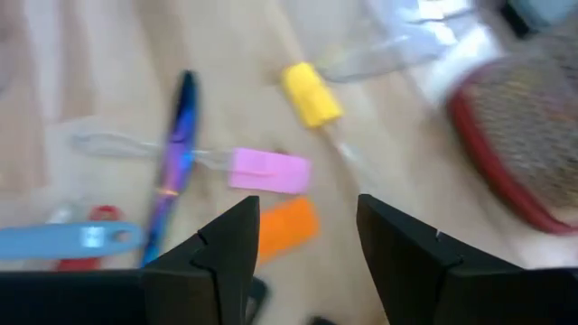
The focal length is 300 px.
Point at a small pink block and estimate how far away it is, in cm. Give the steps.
Position in the image: (264, 171)
Endpoints: (232, 167), (309, 175)
Size in the image = √((309 − 232)² + (175 − 167)²) = 77 px
Actual size ≈ 6.3 cm
Distance = focal length × actual size / size in the image = 300 × 6.3 / 77 = 24.5 cm
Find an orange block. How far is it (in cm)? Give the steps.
Position in the image: (290, 221)
Endpoints: (273, 208), (292, 246)
Size in the image = √((292 − 273)² + (246 − 208)²) = 42 px
Actual size ≈ 3.3 cm
Distance = focal length × actual size / size in the image = 300 × 3.3 / 42 = 23.6 cm
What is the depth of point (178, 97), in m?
0.250
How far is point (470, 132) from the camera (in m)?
0.244
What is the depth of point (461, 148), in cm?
26.1
